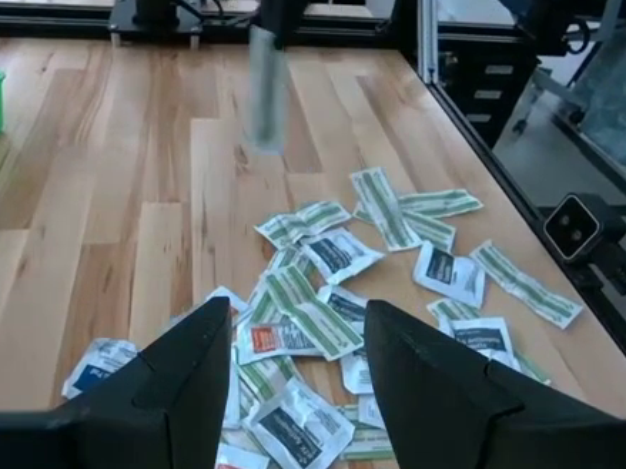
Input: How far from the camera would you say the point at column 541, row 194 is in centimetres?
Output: 205.1
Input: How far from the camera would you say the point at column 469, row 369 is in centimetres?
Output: 7.3
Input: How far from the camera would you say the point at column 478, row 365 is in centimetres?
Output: 7.5
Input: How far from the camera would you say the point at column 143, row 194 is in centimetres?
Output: 40.6
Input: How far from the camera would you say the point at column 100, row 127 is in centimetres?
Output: 46.9
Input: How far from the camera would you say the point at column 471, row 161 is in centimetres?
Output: 52.5
